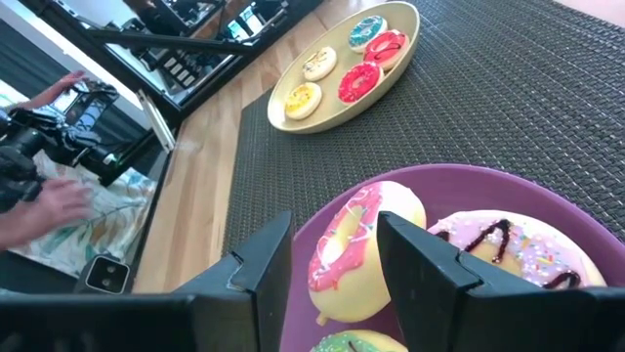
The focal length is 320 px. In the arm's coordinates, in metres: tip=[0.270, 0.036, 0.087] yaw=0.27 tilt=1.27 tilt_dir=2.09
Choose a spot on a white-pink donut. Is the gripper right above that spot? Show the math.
White-pink donut: pixel (508, 248)
Spot straight below the gripper: (453, 323)
Error right in the picture ≈ 0.040 m
Error up in the picture ≈ 0.010 m
Picture right, in the arm's axes = (cos(yaw), sin(yaw)) = (cos(0.27), sin(0.27)) = (0.964, 0.267)
Picture up, in the arm's axes = (-sin(yaw), cos(yaw)) = (-0.267, 0.964)
Move = error right * picture right + error up * picture up = 0.040 * (0.964, 0.267) + 0.010 * (-0.267, 0.964) = (0.036, 0.020) m
Goal = tip + move = (0.270, 0.036) + (0.036, 0.020) = (0.306, 0.056) m
Distance to move = sqrt(0.036^2 + 0.020^2) = 0.041 m
Lined up (within 0.02 m)? 0.041 >= 0.02, so no
